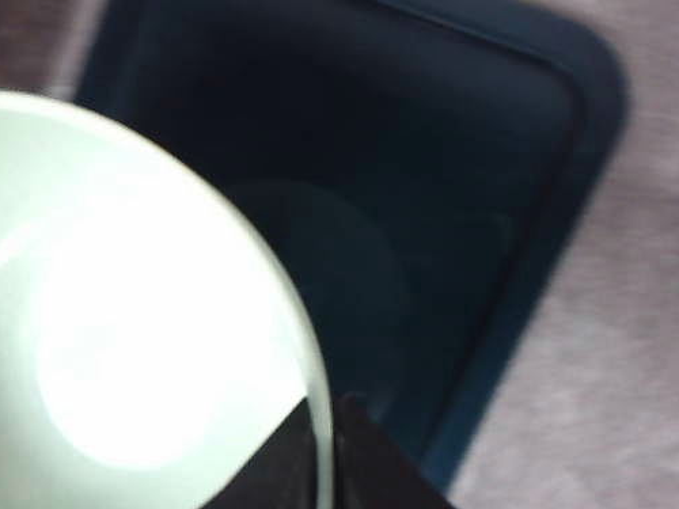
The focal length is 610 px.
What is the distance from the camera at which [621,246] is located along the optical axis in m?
0.172

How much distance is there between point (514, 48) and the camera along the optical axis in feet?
0.559

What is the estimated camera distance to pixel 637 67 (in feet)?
0.560

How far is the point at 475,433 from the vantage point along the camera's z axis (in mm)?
180

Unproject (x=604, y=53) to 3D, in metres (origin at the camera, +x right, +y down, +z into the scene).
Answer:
(0.069, -0.052, 0.165)

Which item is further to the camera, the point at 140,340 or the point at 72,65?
the point at 72,65

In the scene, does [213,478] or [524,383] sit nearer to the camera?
[213,478]

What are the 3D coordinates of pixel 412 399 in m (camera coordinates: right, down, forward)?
(0.021, 0.043, 0.180)

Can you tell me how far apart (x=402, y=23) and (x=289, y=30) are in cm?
3.4

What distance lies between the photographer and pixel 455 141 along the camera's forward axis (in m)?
0.177

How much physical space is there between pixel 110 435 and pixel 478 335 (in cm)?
10.3

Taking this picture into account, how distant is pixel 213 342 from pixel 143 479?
4.0 cm

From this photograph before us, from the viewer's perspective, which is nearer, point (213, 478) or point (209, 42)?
point (213, 478)

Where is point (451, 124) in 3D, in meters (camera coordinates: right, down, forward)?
(0.032, -0.037, 0.177)

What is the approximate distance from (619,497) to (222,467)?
0.368 feet

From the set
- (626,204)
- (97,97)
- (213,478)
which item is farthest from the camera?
(97,97)

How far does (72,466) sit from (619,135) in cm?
16.8

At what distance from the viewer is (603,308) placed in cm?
17.4

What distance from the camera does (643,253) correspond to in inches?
6.75

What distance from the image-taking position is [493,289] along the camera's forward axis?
17.5 centimetres

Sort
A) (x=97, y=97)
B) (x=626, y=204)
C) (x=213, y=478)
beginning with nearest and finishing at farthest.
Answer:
(x=213, y=478) → (x=626, y=204) → (x=97, y=97)

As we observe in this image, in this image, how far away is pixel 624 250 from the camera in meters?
0.172

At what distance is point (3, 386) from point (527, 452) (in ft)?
0.468
